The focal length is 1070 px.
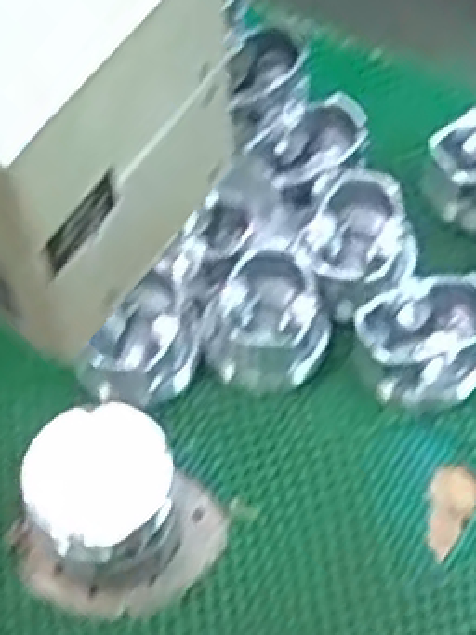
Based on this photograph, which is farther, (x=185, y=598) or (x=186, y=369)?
(x=186, y=369)

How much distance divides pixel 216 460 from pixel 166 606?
9.9 centimetres

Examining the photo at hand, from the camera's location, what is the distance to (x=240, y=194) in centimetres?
74.6

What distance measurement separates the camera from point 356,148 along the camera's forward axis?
75.4 cm

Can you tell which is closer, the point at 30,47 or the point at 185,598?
the point at 30,47

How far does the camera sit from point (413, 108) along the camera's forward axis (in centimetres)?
84.5

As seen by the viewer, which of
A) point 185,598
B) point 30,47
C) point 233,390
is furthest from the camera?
point 233,390

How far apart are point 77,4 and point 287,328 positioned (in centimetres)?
37.6

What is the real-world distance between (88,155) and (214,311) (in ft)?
1.28

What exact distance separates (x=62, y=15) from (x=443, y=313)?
0.44 metres

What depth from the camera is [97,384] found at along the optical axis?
2.208 feet

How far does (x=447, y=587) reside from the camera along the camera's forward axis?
61.3 cm

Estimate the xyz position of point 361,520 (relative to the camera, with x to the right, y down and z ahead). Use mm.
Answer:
(74, 120, 628)

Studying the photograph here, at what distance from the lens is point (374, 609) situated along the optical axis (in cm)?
59.9

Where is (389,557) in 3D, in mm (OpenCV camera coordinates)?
(89, 140, 618)

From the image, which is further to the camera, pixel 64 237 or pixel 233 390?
pixel 233 390

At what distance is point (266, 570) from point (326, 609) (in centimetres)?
4.1

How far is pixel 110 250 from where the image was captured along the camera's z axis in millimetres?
339

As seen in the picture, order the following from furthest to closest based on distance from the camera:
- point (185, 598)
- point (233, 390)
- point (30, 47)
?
point (233, 390) > point (185, 598) > point (30, 47)

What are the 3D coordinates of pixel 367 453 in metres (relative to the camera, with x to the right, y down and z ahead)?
(0.079, 0.083, 0.652)

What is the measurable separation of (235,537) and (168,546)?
0.136 ft

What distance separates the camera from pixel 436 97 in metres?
0.87

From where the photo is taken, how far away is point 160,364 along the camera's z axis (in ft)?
2.17
